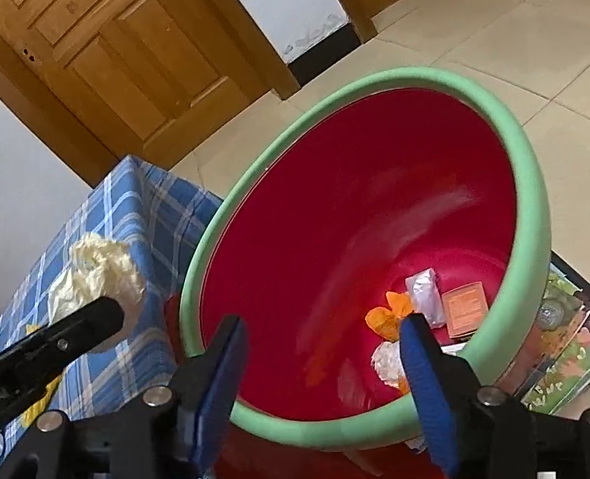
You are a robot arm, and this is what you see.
Estimate the camera's range to the bin at pixel column 528, row 192. Use cm.
=> 14.5
Using depth, how far is point column 546, row 7 from point column 447, row 283 in cm?
=> 138.3
Find the depth of point column 546, row 7. Use cm.
=> 104.0
